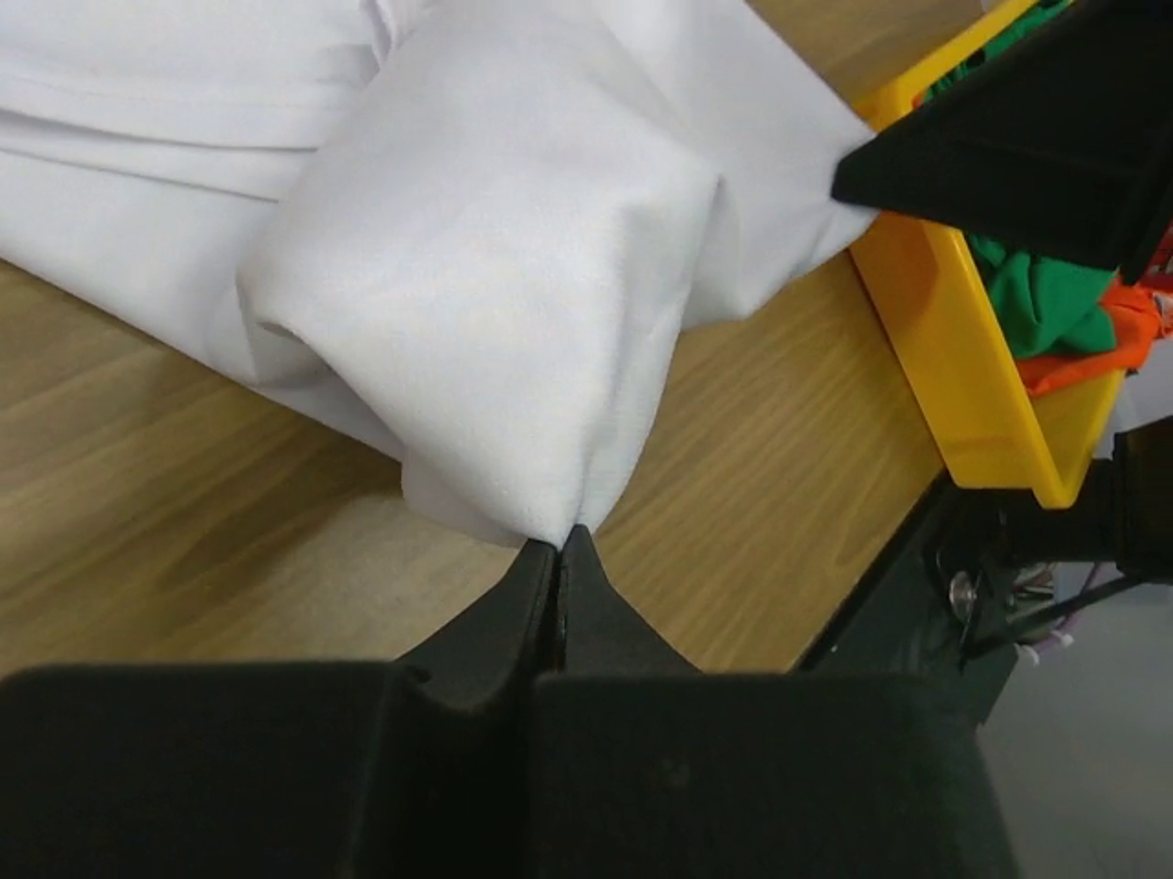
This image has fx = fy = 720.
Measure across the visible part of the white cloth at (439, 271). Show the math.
Real size ≈ 20.7 cm
Opposite edges: (33, 271), (803, 271)
Apparent size = 803 − 33 = 770 px
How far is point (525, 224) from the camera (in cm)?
14.8
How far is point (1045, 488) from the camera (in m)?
0.387
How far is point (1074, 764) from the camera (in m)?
1.302
